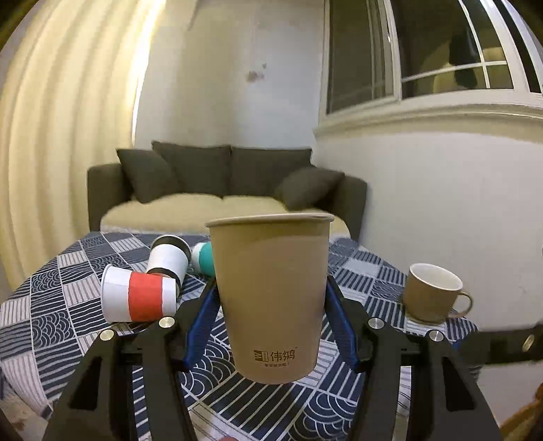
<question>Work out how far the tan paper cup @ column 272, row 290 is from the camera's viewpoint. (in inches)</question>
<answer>3 inches</answer>
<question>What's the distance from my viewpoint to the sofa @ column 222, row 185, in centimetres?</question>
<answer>134 centimetres</answer>
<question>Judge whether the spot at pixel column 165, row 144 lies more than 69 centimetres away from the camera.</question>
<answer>yes</answer>
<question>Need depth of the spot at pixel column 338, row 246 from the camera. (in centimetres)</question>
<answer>56 centimetres</answer>
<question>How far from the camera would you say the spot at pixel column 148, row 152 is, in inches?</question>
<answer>40 inches</answer>
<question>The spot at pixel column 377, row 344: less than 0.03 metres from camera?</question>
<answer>no</answer>
